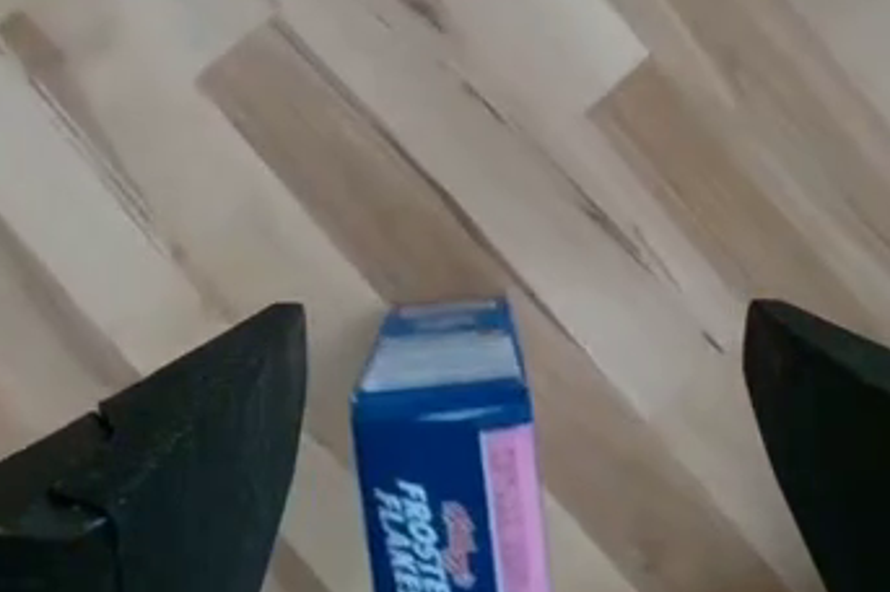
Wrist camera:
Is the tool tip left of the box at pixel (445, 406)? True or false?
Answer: false
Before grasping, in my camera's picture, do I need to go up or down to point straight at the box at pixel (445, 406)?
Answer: down
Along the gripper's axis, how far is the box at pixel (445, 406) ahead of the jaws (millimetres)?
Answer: 63 mm
